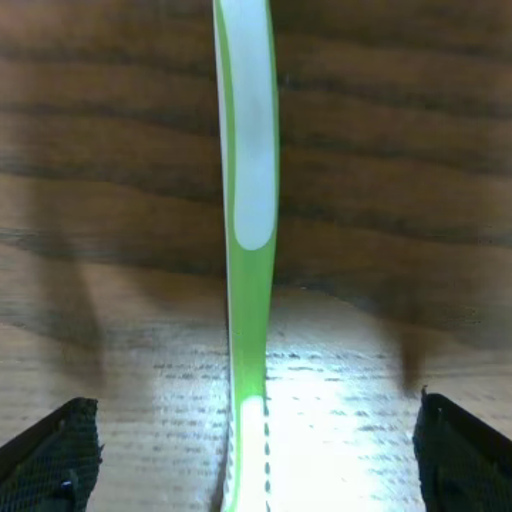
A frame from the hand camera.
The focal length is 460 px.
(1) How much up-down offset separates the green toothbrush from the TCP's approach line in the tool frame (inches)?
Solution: up: 2.7
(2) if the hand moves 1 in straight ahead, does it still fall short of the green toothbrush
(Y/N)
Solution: N
